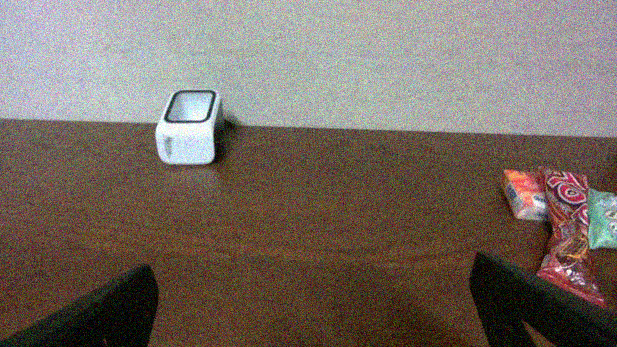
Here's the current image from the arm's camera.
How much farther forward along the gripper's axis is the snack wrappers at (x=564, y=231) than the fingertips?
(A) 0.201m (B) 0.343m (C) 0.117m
A
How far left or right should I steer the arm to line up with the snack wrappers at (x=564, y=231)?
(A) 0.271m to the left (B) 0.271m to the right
B
